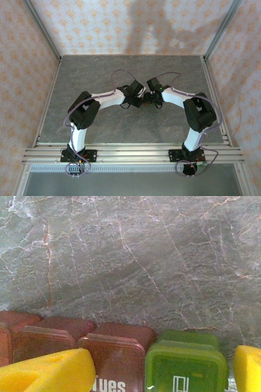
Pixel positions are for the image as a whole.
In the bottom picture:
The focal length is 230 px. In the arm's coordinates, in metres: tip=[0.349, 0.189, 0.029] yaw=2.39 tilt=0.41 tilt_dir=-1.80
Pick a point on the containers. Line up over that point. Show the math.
Containers: at (115, 366)
Going straight down, the gripper lands at: (160, 356)
Error right in the image ≈ -0.017 m
Error up in the image ≈ -0.002 m
Image right, in the arm's axes = (cos(yaw), sin(yaw)) = (cos(2.39), sin(2.39)) = (-0.731, 0.683)
Image up, in the arm's axes = (-sin(yaw), cos(yaw)) = (-0.683, -0.731)
Move = error right × image right + error up × image up = -0.017 × (-0.731, 0.683) + (-0.002) × (-0.683, -0.731) = (0.014, -0.010) m
Target = tip + move = (0.349, 0.189) + (0.014, -0.010) = (0.363, 0.179) m
Length of the move = √(0.014² + (-0.010)²) = 0.017 m
Already lined up (within 0.02 m)? 0.017 < 0.02, so yes
